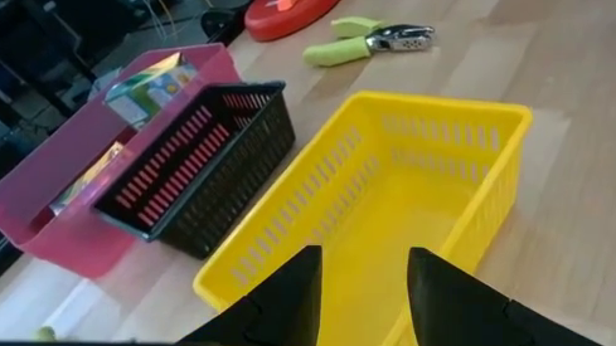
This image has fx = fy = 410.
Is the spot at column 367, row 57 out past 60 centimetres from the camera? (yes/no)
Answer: No.
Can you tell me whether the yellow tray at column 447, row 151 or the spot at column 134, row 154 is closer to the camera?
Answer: The yellow tray at column 447, row 151.
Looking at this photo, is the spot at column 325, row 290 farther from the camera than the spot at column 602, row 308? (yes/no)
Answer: Yes.
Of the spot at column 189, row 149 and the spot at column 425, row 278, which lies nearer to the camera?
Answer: The spot at column 425, row 278.
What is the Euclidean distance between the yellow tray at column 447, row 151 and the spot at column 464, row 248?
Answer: About 7.8 centimetres.
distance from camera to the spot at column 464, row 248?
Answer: About 17.3 centimetres.
